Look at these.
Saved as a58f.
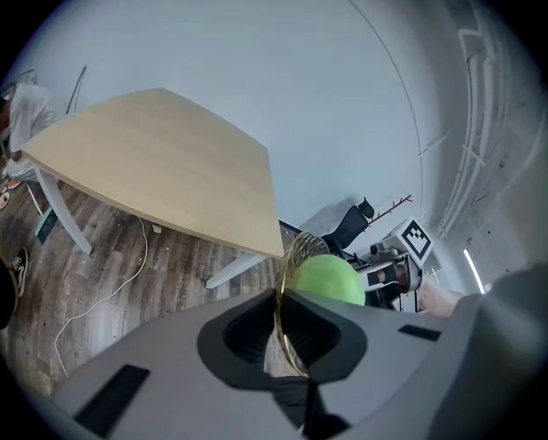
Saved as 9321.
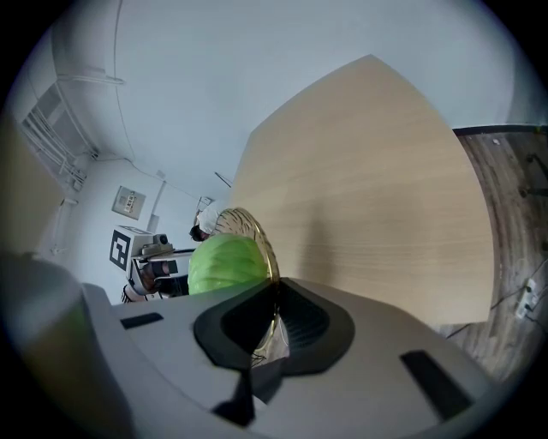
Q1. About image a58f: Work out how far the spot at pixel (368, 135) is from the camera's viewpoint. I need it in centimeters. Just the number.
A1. 102.8

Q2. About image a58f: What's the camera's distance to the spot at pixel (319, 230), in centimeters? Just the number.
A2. 218.8

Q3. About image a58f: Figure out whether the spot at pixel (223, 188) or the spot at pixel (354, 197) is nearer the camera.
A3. spot at pixel (223, 188)

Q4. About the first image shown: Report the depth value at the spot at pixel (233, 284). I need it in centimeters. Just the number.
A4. 101.8

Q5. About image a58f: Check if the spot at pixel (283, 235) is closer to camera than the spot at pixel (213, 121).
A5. No.

